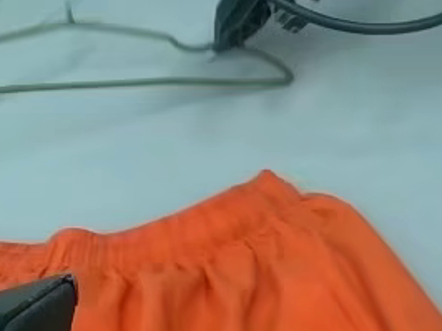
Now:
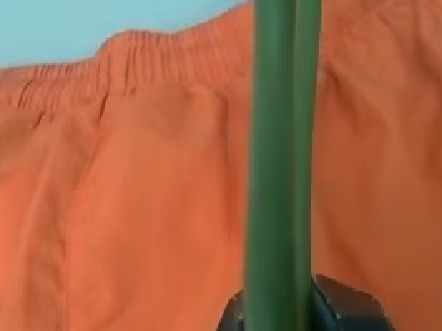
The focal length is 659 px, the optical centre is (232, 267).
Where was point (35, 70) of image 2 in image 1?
[2, 245]
